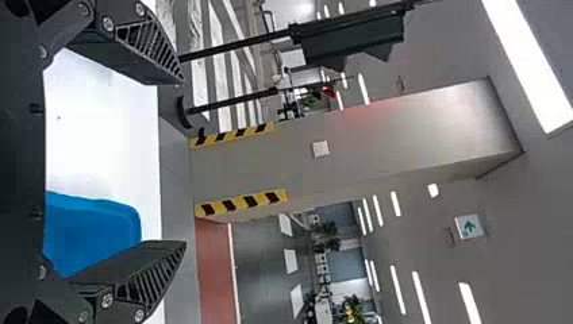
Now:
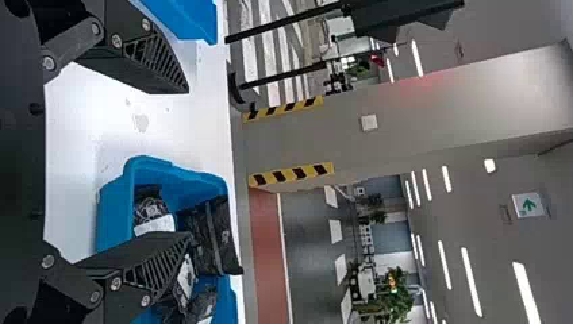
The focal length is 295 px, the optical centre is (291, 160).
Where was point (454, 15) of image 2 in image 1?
[395, 49]
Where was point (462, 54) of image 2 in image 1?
[403, 88]
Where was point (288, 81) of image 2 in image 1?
[240, 107]
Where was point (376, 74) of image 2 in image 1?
[327, 105]
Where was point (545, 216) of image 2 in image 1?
[484, 237]
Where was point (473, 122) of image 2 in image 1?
[417, 148]
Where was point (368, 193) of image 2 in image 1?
[322, 221]
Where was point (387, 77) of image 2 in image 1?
[337, 106]
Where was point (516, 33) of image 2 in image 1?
[448, 69]
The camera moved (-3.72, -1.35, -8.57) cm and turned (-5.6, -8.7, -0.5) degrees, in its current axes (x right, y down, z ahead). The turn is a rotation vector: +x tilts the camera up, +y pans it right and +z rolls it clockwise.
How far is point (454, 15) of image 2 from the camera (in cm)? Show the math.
In image 1: (395, 49)
Lens distortion: small
With the camera's turn undone = (395, 49) rotated by (5.6, 8.7, 0.5) degrees = (456, 6)
Shift in y = 6 - 15 = -9 px, too small to triangulate
Estimated depth: about 415.7 cm
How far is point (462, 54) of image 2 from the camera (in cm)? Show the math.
In image 1: (403, 88)
Lens distortion: small
With the camera's turn undone = (403, 88) rotated by (5.6, 8.7, 0.5) degrees = (463, 51)
Shift in y = 51 - 54 = -3 px, too small to triangulate
Estimated depth: about 409.4 cm
